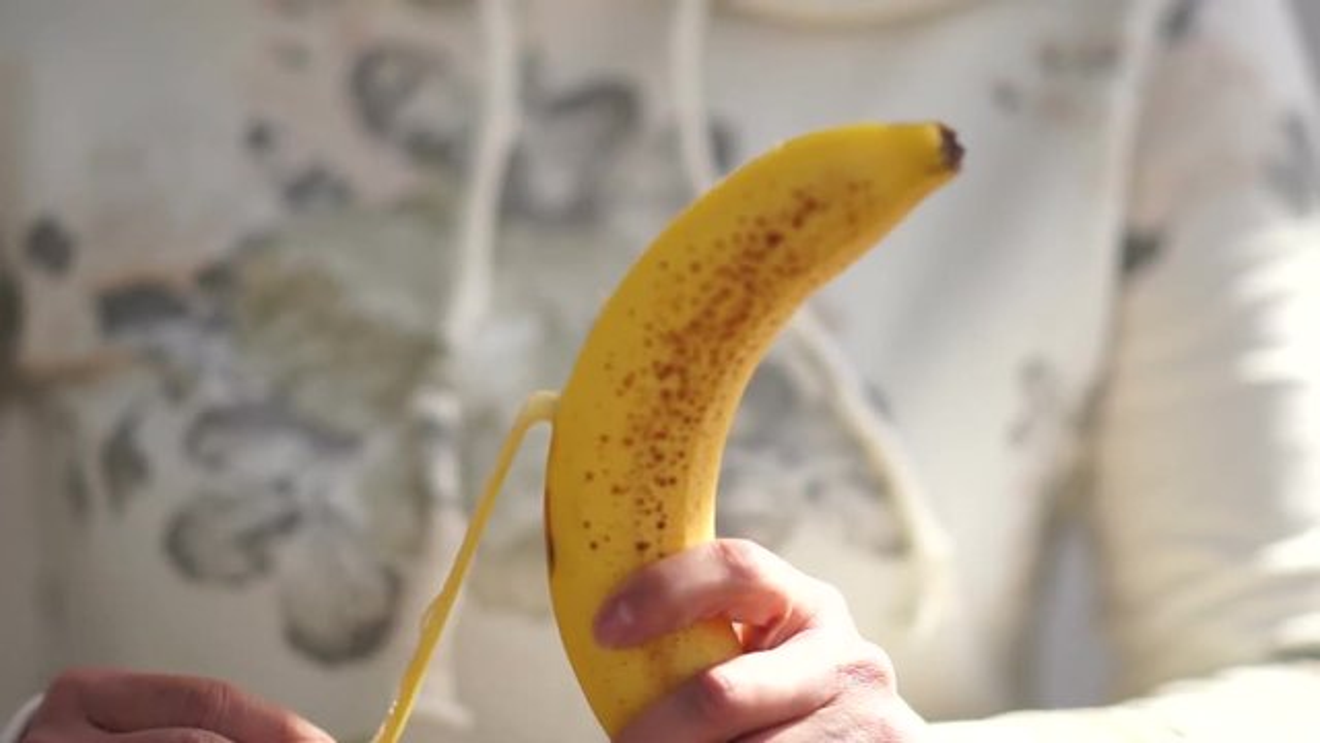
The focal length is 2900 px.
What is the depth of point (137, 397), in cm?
93.0
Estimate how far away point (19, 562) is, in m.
0.949
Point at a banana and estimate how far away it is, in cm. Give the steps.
Position in the image: (702, 376)
Endpoints: (566, 649), (838, 128)
Span in pixels = √((838 − 566)² + (649 − 128)²) = 588 px
True span ≈ 13.3 cm
Distance from the camera = focal length × true span ÷ span in pixels = 2900 × 13.3 ÷ 588 = 65.6 cm
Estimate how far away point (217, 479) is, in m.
0.916
